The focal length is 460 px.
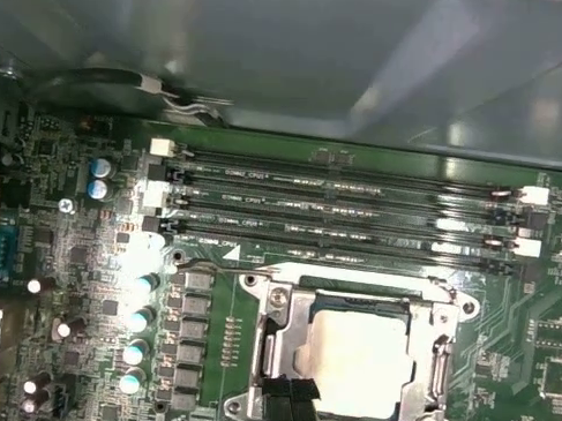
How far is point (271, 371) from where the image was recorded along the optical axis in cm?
19.1

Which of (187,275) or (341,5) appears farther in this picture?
(187,275)

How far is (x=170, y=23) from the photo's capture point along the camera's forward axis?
10.4 centimetres

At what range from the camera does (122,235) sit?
0.195 m

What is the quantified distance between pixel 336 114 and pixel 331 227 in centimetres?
5.1

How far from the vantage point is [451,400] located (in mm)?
201

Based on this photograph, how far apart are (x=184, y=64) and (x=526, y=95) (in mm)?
92

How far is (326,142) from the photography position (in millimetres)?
198

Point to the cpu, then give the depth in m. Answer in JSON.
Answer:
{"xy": [360, 361], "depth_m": 0.191}

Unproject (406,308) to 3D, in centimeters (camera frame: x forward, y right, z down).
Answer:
(19.3, 5.3, 4.1)

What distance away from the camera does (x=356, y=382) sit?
191mm

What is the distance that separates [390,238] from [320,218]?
0.031m

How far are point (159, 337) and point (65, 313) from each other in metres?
0.043

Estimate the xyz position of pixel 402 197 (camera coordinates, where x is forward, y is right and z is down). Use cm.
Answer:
(19.8, 5.2, -0.5)

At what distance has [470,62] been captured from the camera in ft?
0.327

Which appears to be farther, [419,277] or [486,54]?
[419,277]

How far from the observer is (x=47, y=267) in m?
0.194

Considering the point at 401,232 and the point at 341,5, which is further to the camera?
the point at 401,232
